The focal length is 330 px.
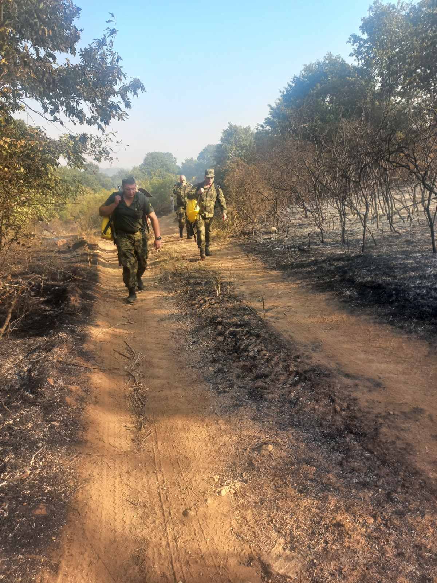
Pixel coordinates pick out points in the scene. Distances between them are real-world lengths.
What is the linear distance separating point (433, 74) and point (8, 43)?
1745cm

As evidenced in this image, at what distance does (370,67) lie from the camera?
20703 millimetres

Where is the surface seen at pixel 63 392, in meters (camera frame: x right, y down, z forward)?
(-1.38, 0.90, 2.97)

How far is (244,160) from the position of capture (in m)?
20.0

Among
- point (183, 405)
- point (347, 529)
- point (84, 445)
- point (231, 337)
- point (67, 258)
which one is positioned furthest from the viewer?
point (67, 258)

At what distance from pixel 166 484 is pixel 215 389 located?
111 centimetres

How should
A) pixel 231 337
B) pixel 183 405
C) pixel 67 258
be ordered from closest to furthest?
pixel 183 405
pixel 231 337
pixel 67 258

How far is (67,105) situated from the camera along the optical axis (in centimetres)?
899

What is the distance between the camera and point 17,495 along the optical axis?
78.4 inches

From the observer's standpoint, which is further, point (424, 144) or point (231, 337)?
point (424, 144)

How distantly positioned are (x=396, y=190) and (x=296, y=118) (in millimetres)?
8371

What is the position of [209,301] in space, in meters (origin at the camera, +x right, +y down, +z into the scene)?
(-0.14, 0.15, 5.36)

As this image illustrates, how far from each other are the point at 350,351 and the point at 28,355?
3378 millimetres

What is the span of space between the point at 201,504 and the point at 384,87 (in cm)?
2069

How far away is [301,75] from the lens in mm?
25781

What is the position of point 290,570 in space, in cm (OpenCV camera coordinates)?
(36, 138, 166)

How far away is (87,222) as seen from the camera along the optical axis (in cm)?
2059

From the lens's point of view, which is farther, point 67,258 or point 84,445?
point 67,258

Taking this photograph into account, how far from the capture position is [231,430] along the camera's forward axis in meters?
2.66

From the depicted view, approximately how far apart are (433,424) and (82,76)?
34.6 feet

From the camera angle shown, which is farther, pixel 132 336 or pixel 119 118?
pixel 119 118

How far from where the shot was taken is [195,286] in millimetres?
6160

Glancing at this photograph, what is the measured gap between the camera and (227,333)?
4.26 metres
